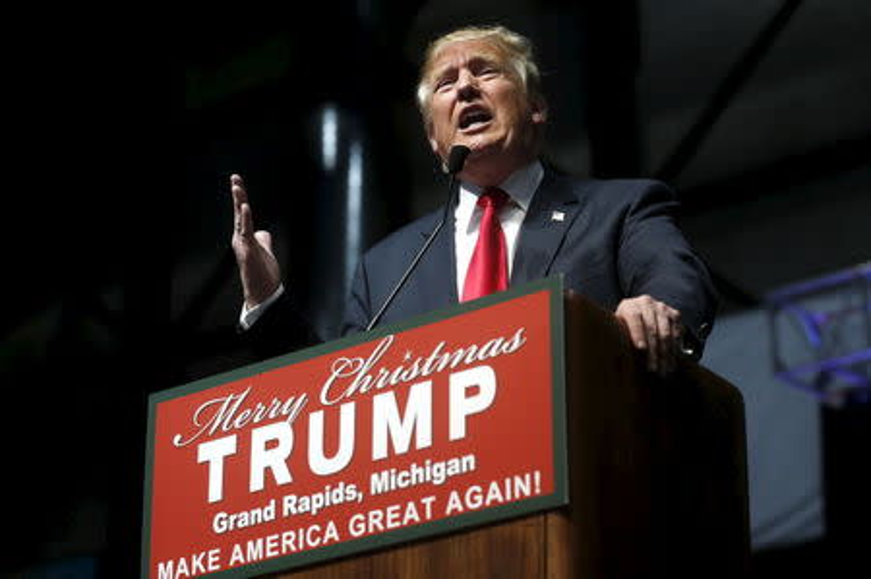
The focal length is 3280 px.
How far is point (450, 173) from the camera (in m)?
4.379
